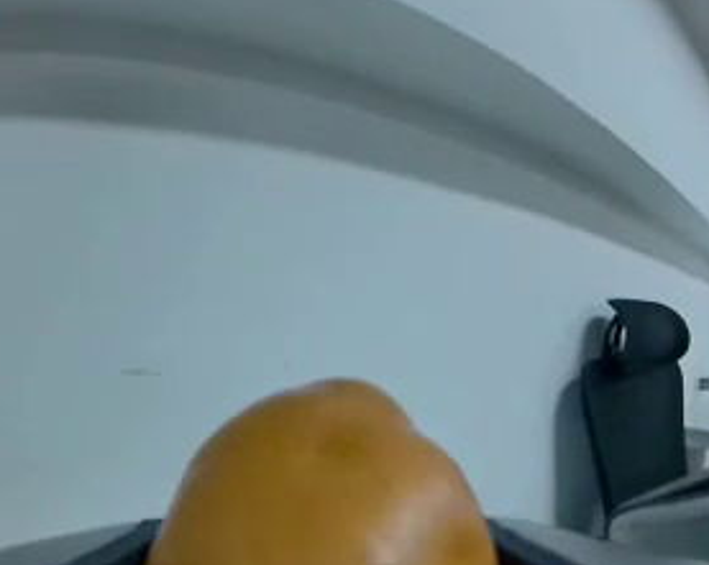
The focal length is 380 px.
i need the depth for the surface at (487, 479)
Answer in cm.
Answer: 63 centimetres
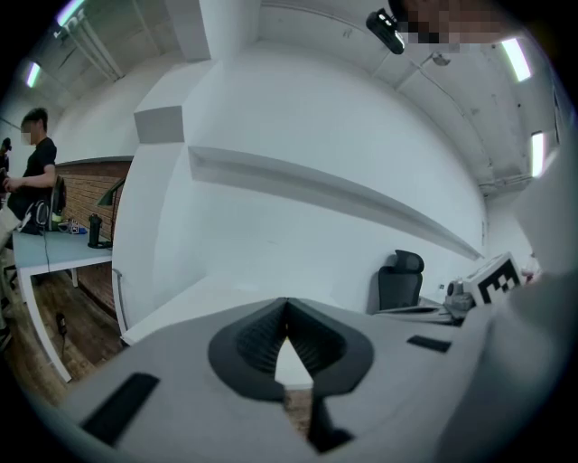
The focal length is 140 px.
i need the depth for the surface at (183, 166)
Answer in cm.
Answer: 61 centimetres
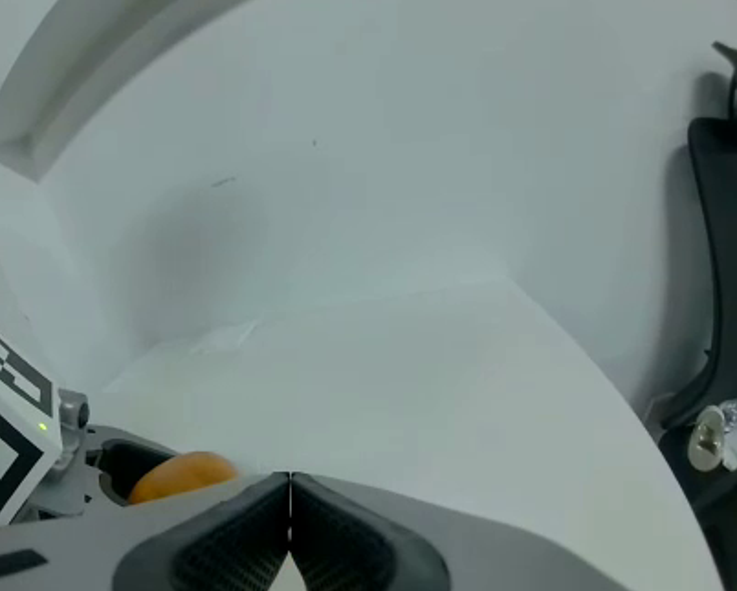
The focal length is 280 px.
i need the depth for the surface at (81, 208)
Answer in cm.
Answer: 44 centimetres
